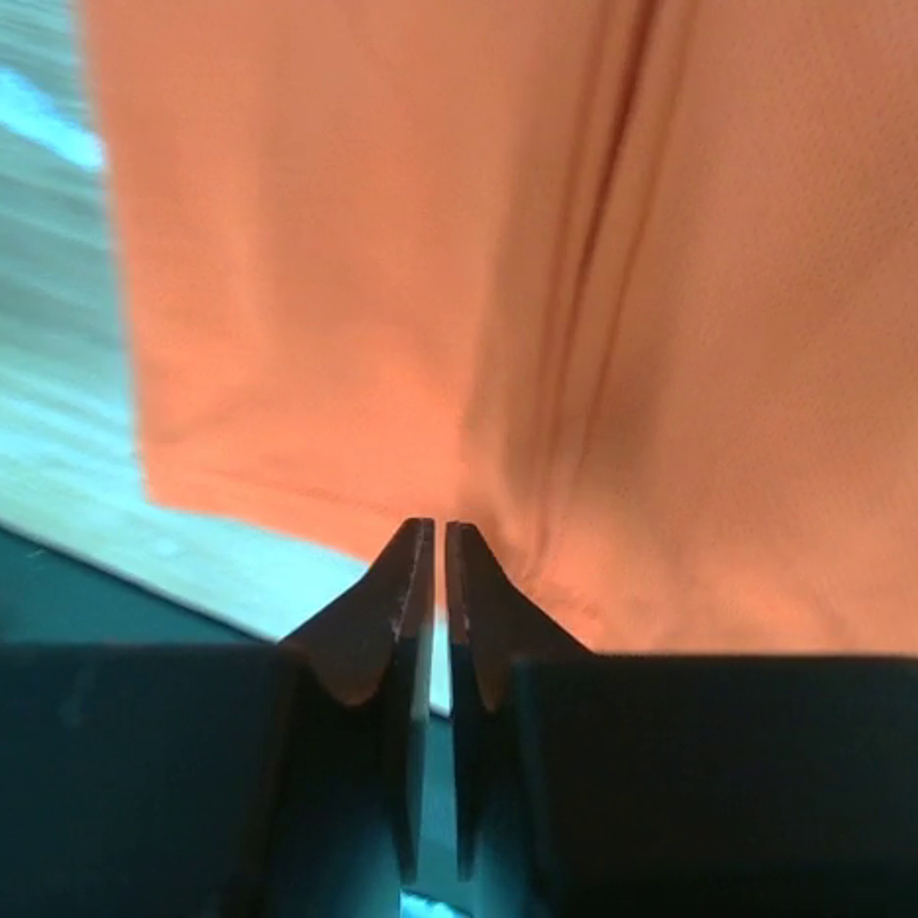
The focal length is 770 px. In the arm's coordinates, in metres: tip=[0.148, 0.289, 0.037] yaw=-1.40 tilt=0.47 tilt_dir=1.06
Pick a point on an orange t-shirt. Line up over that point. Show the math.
Orange t-shirt: at (671, 281)
Where the gripper would land: (480, 468)
Offset right in the image ≈ 0.034 m
Offset up in the image ≈ 0.048 m
Image right, in the arm's axes = (cos(yaw), sin(yaw)) = (cos(-1.40), sin(-1.40)) = (0.170, -0.985)
Image up, in the arm's axes = (-sin(yaw), cos(yaw)) = (0.985, 0.170)
Move = offset right · image right + offset up · image up = 0.034 · (0.170, -0.985) + 0.048 · (0.985, 0.170) = (0.053, -0.025) m
Target = tip + move = (0.148, 0.289) + (0.053, -0.025) = (0.201, 0.264) m
Distance to move = √(0.053² + (-0.025)²) = 0.059 m
Lined up before moving (within 0.02 m)? 0.059 ≥ 0.02, so no
